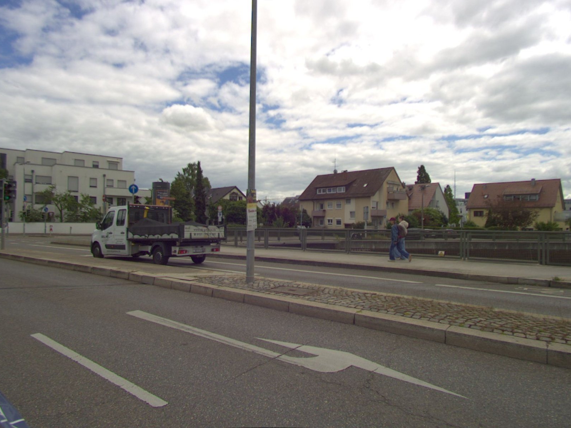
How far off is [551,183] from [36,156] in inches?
3385

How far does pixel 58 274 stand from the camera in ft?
33.1

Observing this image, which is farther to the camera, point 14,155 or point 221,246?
point 14,155

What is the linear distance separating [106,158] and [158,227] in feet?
173

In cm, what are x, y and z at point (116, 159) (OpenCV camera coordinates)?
(-2863, -896, 5929)

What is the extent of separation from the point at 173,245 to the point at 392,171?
173 ft

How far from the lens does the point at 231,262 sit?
14.8 meters

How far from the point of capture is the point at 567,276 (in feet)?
32.0

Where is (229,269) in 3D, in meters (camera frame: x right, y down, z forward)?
(-1.96, 1.86, 12.36)

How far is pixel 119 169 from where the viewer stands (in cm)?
5932

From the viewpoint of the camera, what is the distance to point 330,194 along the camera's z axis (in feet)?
205

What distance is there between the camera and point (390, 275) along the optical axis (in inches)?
442

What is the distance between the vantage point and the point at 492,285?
9.29 metres

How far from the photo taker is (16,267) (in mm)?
11874

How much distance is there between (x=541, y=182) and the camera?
66.6 m

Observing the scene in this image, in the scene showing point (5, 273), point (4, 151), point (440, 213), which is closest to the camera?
point (5, 273)

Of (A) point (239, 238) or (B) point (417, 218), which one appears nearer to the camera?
(A) point (239, 238)

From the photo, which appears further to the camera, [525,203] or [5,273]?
[525,203]

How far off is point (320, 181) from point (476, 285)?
59771 millimetres

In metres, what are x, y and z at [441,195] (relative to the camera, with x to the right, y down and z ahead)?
(33.08, -3.69, 77.00)

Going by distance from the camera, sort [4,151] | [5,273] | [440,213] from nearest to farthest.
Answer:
[5,273] < [4,151] < [440,213]

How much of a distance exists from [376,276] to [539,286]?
3967 mm

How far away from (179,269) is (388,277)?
6011 millimetres
